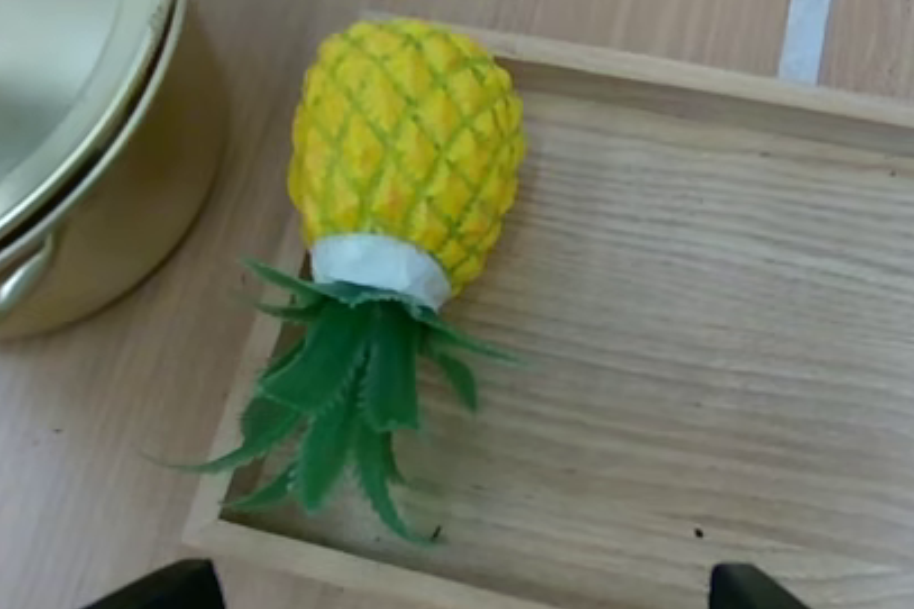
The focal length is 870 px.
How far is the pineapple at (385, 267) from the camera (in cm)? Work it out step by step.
Physical span ~ 11.7 cm
Edge pixels: (320, 507), (450, 33)
Span in pixels = sqrt((450 - 320)**2 + (507 - 33)**2) = 492 px
Depth = focal length * physical span / span in pixels = 870 * 11.7 / 492 = 20.7 cm
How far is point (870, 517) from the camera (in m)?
0.223
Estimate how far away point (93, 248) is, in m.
0.226
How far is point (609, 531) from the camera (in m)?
0.227
